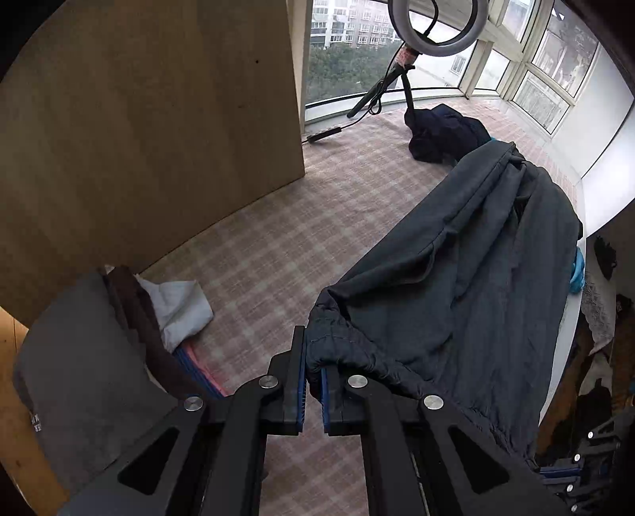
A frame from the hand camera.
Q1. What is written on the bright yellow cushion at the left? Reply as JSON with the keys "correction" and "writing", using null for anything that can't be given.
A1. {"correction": "The cushion at the left is dark grey, not bright yellow.", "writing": null}

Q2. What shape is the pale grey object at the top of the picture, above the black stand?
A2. A ring

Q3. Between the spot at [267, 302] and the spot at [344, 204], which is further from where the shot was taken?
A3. the spot at [344, 204]

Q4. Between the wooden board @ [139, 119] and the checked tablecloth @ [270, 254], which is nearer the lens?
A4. the wooden board

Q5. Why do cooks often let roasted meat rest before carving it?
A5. Resting helps the meat keep more of its juices when it is cut.

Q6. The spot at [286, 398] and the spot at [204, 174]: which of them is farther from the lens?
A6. the spot at [204, 174]

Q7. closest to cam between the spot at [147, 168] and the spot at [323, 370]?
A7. the spot at [323, 370]

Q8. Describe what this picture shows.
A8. A black gripper holds the edge of a dark grey garment over a checked cloth surface, with a cushion and folded fabrics on the left and windows at the back.

